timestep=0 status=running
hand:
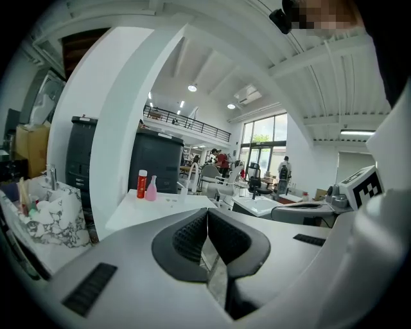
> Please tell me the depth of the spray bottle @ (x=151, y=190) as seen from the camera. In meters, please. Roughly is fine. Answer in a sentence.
The distance between the camera and the spray bottle @ (x=151, y=190) comes out to 0.7 meters.
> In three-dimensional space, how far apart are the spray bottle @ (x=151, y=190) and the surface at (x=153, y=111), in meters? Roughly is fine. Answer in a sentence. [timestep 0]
Between the spray bottle @ (x=151, y=190) and the surface at (x=153, y=111), the distance is 5.8 meters.
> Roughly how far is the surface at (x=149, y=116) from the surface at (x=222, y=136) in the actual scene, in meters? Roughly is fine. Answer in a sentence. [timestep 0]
In the real scene, the surface at (x=149, y=116) and the surface at (x=222, y=136) are separated by 4.9 meters, point to point.
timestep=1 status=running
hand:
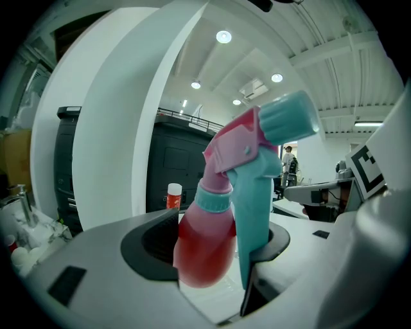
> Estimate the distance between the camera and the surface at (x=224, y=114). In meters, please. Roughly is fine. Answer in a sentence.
The z-distance from the camera to the surface at (x=224, y=114) is 6.0 meters.
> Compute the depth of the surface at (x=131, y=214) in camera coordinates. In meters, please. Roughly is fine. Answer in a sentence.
The range from the camera to the surface at (x=131, y=214) is 0.2 meters.
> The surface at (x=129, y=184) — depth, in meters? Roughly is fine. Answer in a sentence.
The surface at (x=129, y=184) sits 0.2 meters from the camera.
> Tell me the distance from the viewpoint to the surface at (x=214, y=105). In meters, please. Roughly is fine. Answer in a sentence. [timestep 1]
The z-distance from the camera to the surface at (x=214, y=105) is 5.5 meters.
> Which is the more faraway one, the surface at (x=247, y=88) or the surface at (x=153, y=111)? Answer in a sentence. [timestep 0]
Of the surface at (x=247, y=88) and the surface at (x=153, y=111), the more distant from the viewpoint is the surface at (x=153, y=111).
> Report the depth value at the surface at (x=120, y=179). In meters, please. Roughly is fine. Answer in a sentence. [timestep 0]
The surface at (x=120, y=179) appears at a camera distance of 0.5 meters.
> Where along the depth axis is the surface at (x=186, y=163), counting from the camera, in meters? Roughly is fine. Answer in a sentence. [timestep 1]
In camera coordinates, the surface at (x=186, y=163) has a depth of 0.6 meters.
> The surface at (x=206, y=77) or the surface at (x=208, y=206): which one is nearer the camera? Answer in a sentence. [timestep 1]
Of the surface at (x=206, y=77) and the surface at (x=208, y=206), the camera is closer to the surface at (x=208, y=206).
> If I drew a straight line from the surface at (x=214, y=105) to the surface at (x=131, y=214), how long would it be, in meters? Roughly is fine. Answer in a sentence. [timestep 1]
Measured point to point, the surface at (x=214, y=105) and the surface at (x=131, y=214) are 6.6 meters apart.
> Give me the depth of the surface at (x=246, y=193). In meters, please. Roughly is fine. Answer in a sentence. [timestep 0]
The depth of the surface at (x=246, y=193) is 2.3 meters.
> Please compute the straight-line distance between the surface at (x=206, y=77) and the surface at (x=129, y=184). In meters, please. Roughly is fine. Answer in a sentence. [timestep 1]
As the crow flies, the surface at (x=206, y=77) to the surface at (x=129, y=184) is 6.1 meters.
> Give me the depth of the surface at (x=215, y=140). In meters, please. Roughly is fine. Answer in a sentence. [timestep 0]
The z-distance from the camera to the surface at (x=215, y=140) is 6.5 meters.
